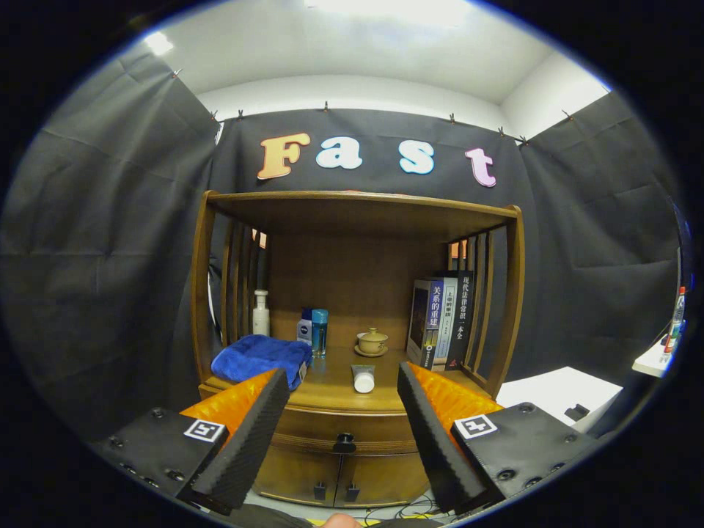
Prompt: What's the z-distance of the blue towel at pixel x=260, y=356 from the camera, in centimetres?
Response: Approximately 42.2 centimetres.

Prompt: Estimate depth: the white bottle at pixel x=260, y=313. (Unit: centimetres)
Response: Approximately 58.0 centimetres.

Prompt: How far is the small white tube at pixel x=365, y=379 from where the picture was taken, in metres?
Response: Approximately 0.396 metres.

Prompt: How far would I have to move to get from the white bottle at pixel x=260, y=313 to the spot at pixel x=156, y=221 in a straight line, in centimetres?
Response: Approximately 70.3 centimetres.

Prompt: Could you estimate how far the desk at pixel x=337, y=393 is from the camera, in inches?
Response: Approximately 15.2 inches.

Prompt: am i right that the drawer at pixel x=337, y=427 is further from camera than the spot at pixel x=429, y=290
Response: Nope.

